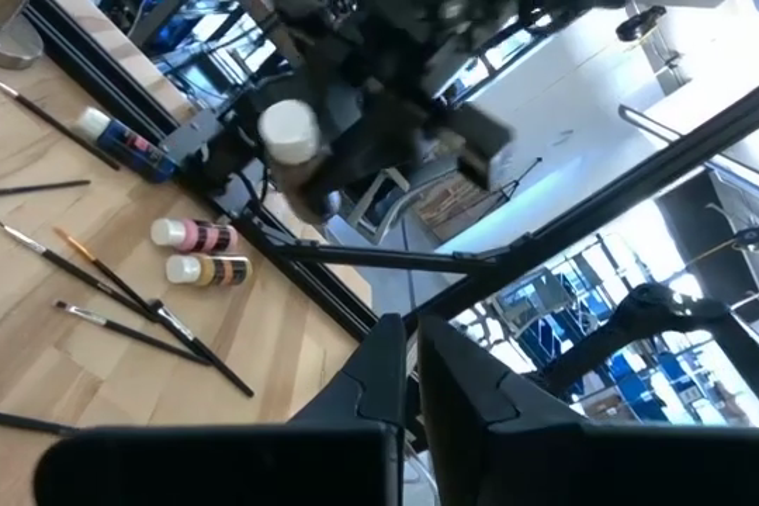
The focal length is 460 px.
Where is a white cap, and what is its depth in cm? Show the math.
Position in the image: (287, 124)
Edges: (263, 141), (317, 123)
Span in pixels = sqrt((317 - 263)**2 + (141 - 123)**2) = 57 px
True span ~ 3.5 cm
Distance = focal length * true span / span in pixels = 460 * 3.5 / 57 = 28.2 cm
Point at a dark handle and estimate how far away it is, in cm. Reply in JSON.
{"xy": [9, 420], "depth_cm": 27.2}
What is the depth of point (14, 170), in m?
0.376
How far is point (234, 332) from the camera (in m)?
0.484
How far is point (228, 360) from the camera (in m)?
0.454
